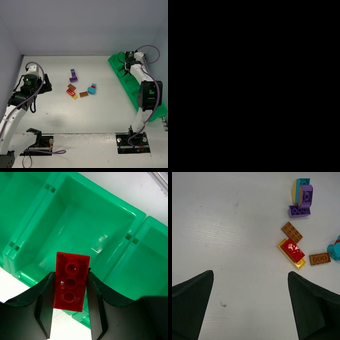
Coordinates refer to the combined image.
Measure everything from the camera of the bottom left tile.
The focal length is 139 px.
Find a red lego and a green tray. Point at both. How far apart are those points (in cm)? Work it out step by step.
Red lego: at (70, 281), depth: about 13.8 cm
Green tray: at (75, 231), depth: about 24.7 cm
Gap in the image plane: about 6.9 cm
Depth gap = 24.7 - 13.8 = 10.9 cm
Straight-line distance = sqrt(gap in the image plane^2 + depth gap^2) = sqrt(6.9^2 + 10.9^2) = 12.9 cm
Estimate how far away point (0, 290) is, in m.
0.267
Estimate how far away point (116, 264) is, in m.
0.168
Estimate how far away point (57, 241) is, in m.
0.250
